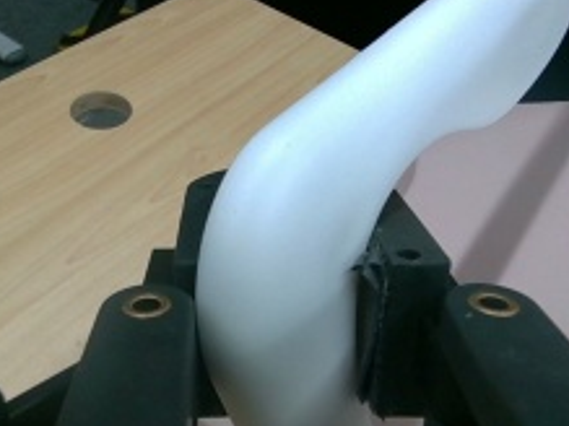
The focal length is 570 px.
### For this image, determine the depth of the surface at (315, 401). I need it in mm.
95 mm.

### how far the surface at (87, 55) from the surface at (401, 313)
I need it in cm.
49.0 cm.

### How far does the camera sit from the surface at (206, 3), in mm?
600 mm.

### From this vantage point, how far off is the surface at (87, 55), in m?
0.506 m.

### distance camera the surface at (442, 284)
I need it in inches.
3.4 in.

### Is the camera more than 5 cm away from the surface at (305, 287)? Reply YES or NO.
YES.

